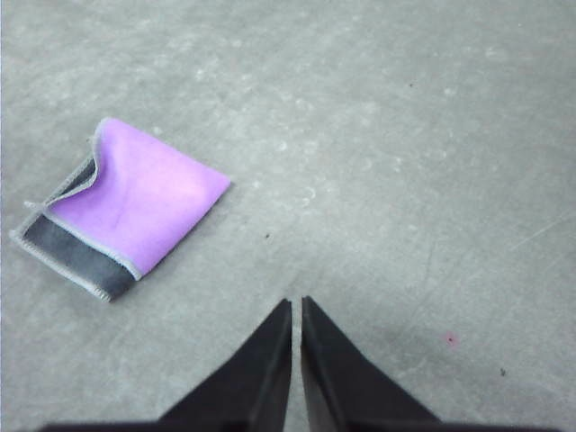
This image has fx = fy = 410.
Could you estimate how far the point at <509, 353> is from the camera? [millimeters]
Close to 282 millimeters.
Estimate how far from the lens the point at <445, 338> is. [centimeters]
28.9 centimeters from the camera.
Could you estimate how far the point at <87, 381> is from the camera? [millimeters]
About 278 millimeters from the camera.
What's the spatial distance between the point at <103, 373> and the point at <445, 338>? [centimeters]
Straight line: 23.9 centimeters.
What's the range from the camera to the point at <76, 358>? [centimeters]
Estimated at 28.6 centimeters.
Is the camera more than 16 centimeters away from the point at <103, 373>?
Yes.
